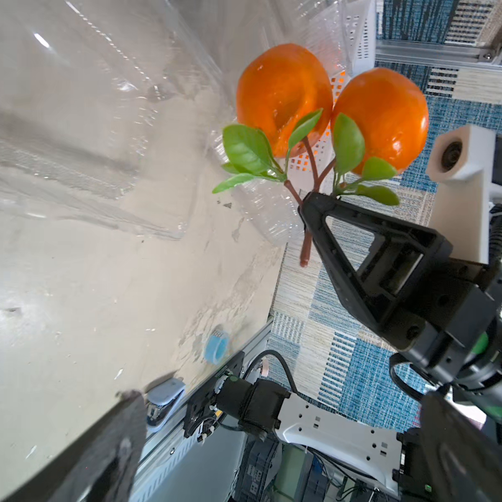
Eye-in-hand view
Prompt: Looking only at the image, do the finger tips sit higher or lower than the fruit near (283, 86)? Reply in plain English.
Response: In the image, the finger tips appear lower than the fruit near (283, 86).

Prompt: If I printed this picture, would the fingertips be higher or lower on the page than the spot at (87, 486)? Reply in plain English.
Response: In the picture, the fingertips appear higher than the spot at (87, 486).

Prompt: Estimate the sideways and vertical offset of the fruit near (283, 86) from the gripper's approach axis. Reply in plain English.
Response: To center the fruit near (283, 86) on the tool axis, the gripper moves 0.001 metres left and 0.091 metres up.

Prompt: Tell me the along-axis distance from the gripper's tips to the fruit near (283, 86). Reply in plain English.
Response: Only counting the approach direction, the fruit near (283, 86) is forward of the fingertip plane by 0.132 metres.

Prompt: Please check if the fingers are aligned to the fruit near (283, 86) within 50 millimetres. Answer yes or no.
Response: no

